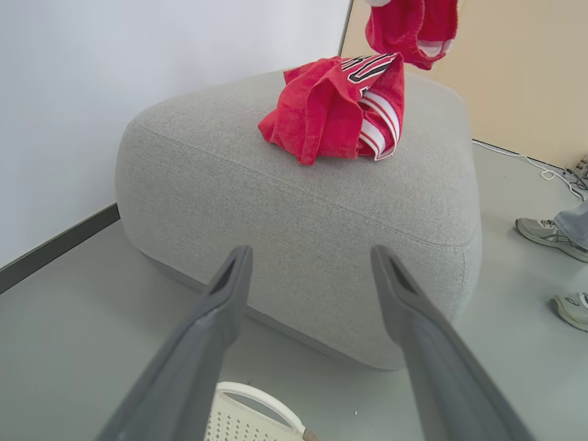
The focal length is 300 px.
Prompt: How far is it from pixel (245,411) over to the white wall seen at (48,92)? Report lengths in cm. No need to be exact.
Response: Just about 54 cm.

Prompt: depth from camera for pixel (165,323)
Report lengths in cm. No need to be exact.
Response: About 53 cm.

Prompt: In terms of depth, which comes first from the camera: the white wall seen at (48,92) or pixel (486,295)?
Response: The white wall seen at (48,92) is closer to the camera.

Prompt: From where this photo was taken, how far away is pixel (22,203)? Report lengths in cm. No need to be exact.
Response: About 51 cm.

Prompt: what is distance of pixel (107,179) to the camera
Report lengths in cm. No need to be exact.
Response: The camera is 65 cm from pixel (107,179).

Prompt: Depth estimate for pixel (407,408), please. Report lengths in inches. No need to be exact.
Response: 19 in.

